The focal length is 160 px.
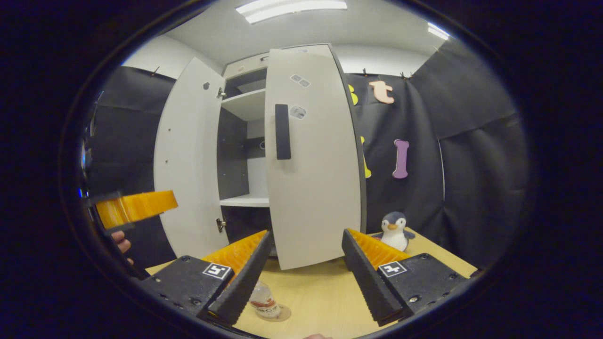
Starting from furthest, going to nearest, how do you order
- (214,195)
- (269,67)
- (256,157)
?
(256,157), (214,195), (269,67)

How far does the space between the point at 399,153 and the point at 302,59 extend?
33.70 inches

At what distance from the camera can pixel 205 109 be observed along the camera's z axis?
1.352 ft

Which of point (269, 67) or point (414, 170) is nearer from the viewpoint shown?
point (269, 67)

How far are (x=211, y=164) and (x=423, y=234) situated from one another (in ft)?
4.756

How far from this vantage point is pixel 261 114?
68.1 cm

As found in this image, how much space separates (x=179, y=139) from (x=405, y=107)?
1300 mm

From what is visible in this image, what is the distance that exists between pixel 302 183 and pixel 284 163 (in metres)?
0.069

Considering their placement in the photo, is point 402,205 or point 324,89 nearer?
point 324,89

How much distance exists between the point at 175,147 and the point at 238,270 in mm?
415

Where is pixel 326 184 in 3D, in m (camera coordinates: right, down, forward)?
(0.060, 0.033, 0.376)

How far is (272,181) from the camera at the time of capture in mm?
338

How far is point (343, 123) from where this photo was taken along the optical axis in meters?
0.399

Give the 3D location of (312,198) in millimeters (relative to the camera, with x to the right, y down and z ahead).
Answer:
(24, 70, 365)

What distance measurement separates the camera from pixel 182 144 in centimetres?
32.9

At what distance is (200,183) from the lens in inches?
16.31

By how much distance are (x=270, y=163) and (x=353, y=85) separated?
3.395 ft

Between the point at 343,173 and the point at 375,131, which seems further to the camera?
the point at 375,131

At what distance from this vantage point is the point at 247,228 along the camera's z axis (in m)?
0.683

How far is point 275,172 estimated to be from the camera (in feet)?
1.116

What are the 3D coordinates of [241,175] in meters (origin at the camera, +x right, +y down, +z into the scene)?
(-0.300, 0.013, 0.706)

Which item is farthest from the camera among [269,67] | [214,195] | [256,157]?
[256,157]

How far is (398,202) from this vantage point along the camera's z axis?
0.875 m
